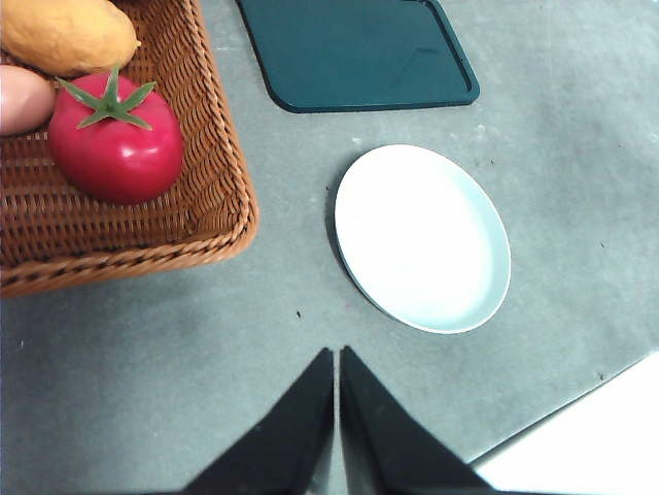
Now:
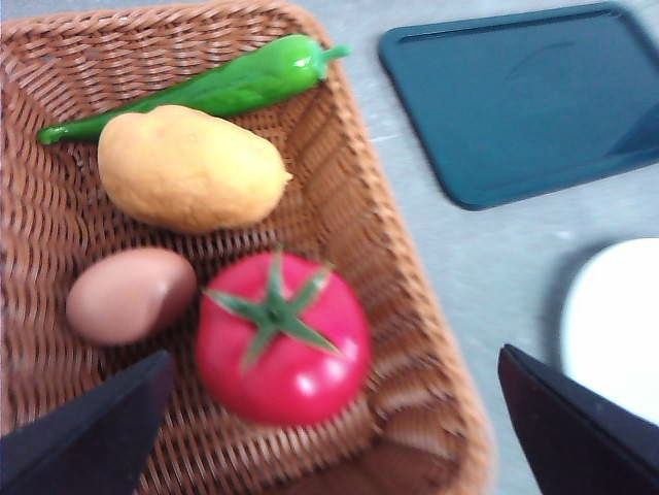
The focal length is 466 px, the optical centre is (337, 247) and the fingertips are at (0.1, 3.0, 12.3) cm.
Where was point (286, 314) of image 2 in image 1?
[118, 107]
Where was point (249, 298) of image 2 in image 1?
[91, 93]
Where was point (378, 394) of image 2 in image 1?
[194, 204]
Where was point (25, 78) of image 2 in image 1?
out of view
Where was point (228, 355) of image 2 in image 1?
[71, 124]
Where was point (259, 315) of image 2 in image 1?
[98, 104]
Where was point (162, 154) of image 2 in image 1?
out of view
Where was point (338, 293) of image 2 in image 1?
[159, 105]
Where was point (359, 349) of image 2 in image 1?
[172, 141]
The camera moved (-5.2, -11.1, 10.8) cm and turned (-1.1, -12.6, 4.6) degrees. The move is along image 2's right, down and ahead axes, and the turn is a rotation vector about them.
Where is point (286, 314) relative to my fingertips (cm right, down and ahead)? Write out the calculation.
Match in image 1: (118, 107)
Lens distortion: small
With the camera's turn undone = (118, 107) rotated by (1.1, 12.6, -4.6) degrees = (222, 121)
Disparity in y = 121 − 314 = -193 px
Pixels from centre = 121 − 247 = -126 px
Depth = (focal length × move down − pixels from centre × move ahead) ÷ disparity = (466 × (-11.1) − (-126) × 10.8) ÷ (-193) = (-5172.6 − (-1360.8)) ÷ (-193) = -3811.8 ÷ (-193) = 19.8 cm
Right of the camera = (x − centre x) × depth ÷ focal length = (286 − 337) × 19.8 ÷ 466 = -2.2 cm
Down from the camera = (y − centre y) × depth ÷ focal length = (314 − 247) × 19.8 ÷ 466 = 2.8 cm
From the fingertips = (right, down, depth) − fingertips = (-2.2, 2.8, 19.8) − (0.1, 3.0, 12.3) = (-2.3, -0.2, 7.5) cm
Between the fingers? no
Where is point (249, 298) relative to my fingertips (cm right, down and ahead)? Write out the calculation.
Match in image 1: (91, 93)
Lens distortion: small
With the camera's turn undone = (91, 93) rotated by (1.1, 12.6, -4.6) degrees = (198, 112)
Disparity in y = 112 − 298 = -186 px
Pixels from centre = 112 − 247 = -135 px
Depth = (focal length × move down − pixels from centre × move ahead) ÷ disparity = (466 × (-11.1) − (-135) × 10.8) ÷ (-186) = (-5172.6 − (-1458)) ÷ (-186) = -3714.6 ÷ (-186) = 20.0 cm
Right of the camera = (x − centre x) × depth ÷ focal length = (249 − 337) × 20.0 ÷ 466 = -3.8 cm
Down from the camera = (y − centre y) × depth ÷ focal length = (298 − 247) × 20.0 ÷ 466 = 2.2 cm
From the fingertips = (right, down, depth) − fingertips = (-3.8, 2.2, 20.0) − (0.1, 3.0, 12.3) = (-3.9, -0.8, 7.7) cm
Between the fingers? no
